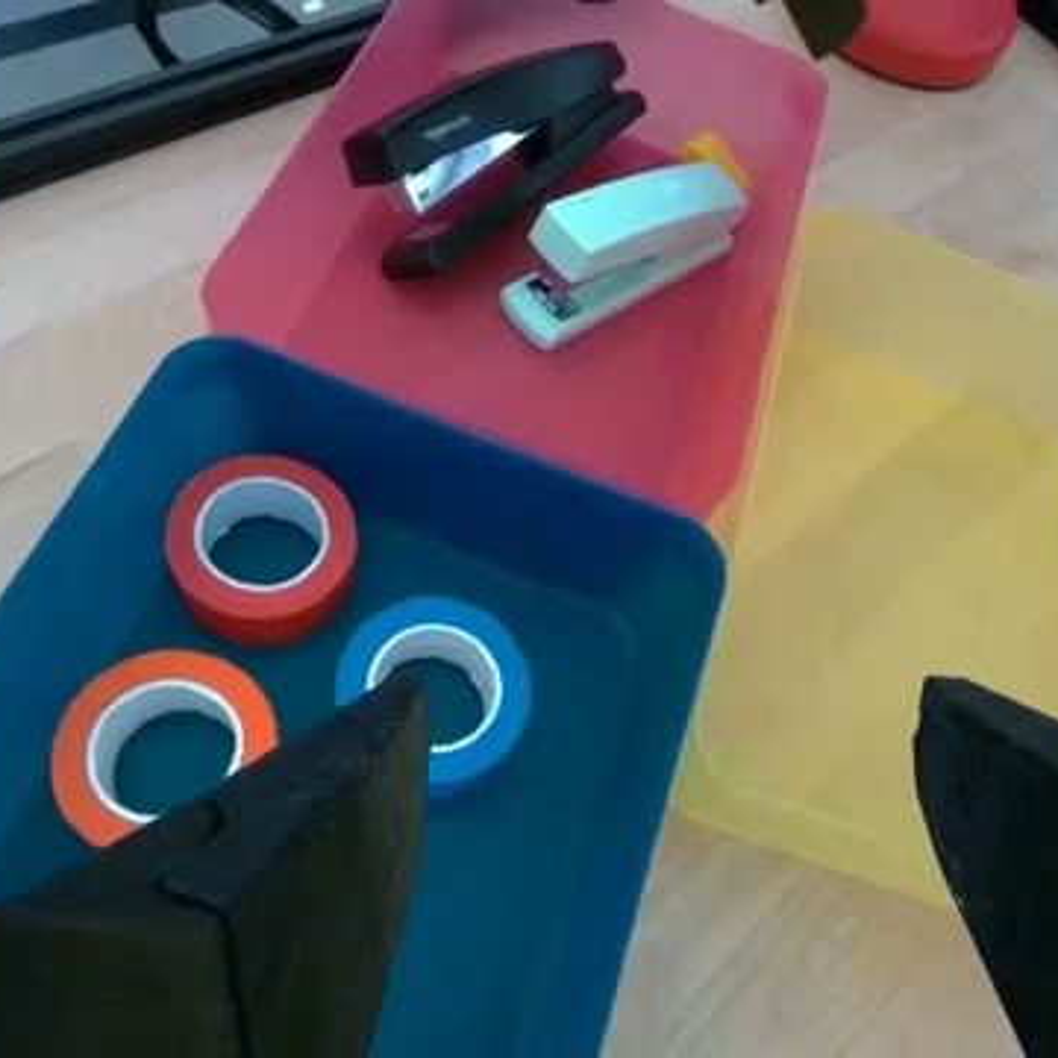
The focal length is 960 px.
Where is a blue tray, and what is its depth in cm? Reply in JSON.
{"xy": [501, 533], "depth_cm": 33.9}
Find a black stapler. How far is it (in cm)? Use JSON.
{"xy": [533, 113], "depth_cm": 38.9}
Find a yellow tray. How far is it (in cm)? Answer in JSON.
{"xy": [977, 542], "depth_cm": 41.6}
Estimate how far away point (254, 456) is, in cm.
33.5
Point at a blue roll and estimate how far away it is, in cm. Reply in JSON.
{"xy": [430, 627], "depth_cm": 31.1}
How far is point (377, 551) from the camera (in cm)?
34.7
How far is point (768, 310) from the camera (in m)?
0.38
